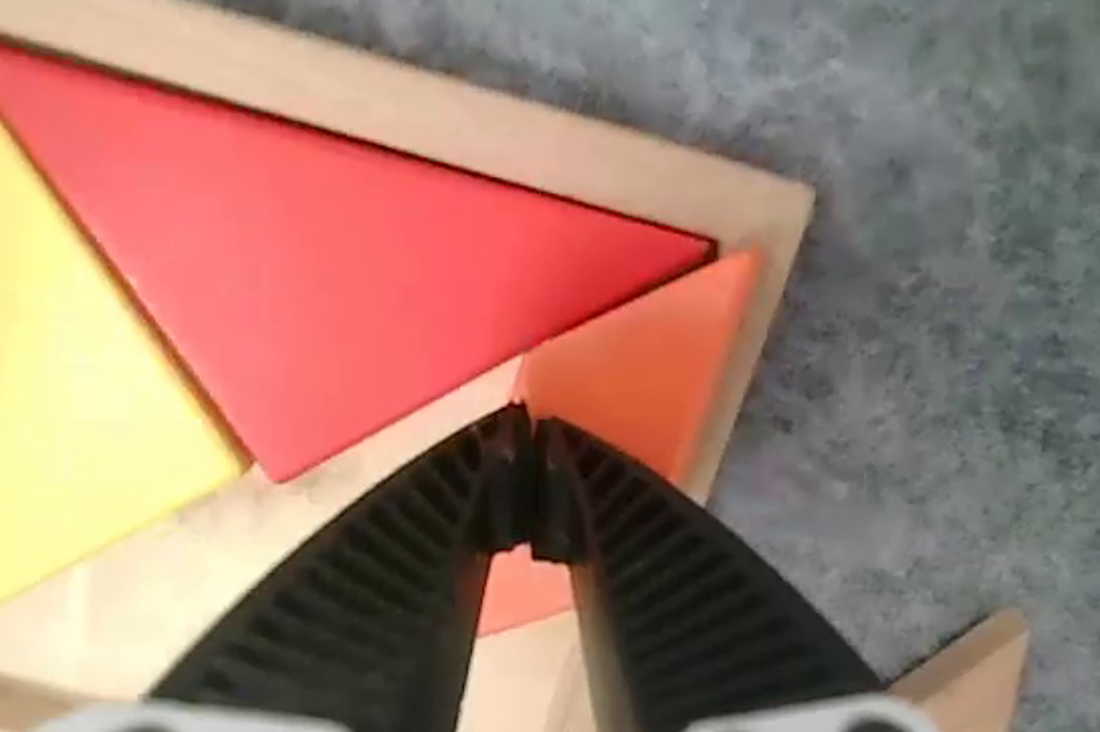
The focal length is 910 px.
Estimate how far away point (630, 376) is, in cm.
12.3
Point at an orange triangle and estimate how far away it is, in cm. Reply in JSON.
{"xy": [632, 376], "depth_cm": 12.3}
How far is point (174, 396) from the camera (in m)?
0.124
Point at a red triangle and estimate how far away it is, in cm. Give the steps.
Location: (332, 279)
Endpoints: (248, 448), (337, 136)
Span in the image = √((337 − 248)² + (448 − 136)²) = 324 px
Real span ≈ 4.5 cm
Depth = focal length × real span / span in the image = 910 × 4.5 / 324 = 12.6 cm
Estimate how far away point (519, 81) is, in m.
0.124
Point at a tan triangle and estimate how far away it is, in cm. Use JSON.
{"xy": [967, 684], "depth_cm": 14.1}
